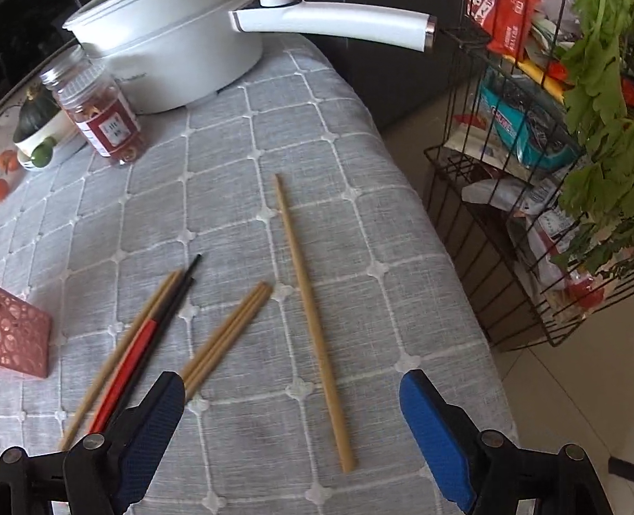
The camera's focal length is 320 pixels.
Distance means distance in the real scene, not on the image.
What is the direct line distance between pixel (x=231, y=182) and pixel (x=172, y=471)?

241 millimeters.

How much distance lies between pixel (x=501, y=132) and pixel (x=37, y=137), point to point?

529 millimeters.

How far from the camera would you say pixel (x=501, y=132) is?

257 millimeters.

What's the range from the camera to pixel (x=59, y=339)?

219 millimeters.

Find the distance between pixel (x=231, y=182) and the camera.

277 millimeters.

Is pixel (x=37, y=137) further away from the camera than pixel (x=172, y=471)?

Yes.

